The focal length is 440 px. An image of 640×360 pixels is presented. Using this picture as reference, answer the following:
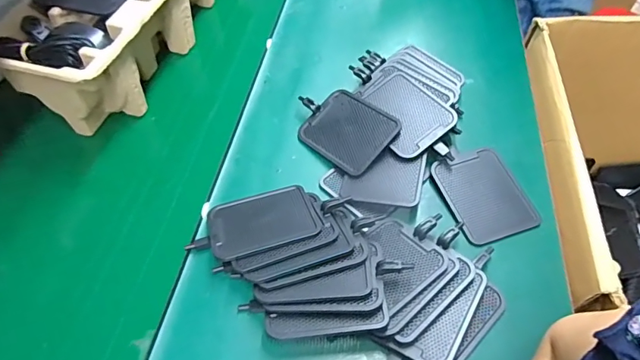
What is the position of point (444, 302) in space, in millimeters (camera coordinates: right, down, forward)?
(105, 103, 368)

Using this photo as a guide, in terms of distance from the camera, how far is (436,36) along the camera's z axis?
618mm

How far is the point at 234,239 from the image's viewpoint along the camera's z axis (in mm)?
402

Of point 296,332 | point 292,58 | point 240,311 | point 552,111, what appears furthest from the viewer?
point 292,58

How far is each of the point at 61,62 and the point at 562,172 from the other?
51.9cm

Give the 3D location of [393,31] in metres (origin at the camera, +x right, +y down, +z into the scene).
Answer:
(0.105, -0.212, 0.628)

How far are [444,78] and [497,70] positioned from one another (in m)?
0.10

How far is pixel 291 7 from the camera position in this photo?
652 mm

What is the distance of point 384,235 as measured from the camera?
1.349 feet

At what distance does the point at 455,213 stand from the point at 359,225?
0.335 feet

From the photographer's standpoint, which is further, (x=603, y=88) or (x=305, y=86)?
(x=603, y=88)

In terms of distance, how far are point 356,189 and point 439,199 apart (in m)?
0.09

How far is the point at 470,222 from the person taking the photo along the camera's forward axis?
0.43 m

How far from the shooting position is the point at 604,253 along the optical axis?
0.38 m

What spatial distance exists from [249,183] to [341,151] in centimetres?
10.4

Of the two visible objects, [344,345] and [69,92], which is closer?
[344,345]

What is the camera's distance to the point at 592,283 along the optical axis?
1.233 feet

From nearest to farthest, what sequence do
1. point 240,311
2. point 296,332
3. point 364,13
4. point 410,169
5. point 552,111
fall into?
point 296,332
point 240,311
point 410,169
point 552,111
point 364,13

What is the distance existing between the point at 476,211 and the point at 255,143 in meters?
0.25

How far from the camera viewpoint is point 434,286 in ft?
1.23

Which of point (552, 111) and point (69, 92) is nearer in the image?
point (69, 92)

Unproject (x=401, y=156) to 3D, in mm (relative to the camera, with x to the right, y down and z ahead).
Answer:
(85, -25, 460)

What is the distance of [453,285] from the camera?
0.38 metres
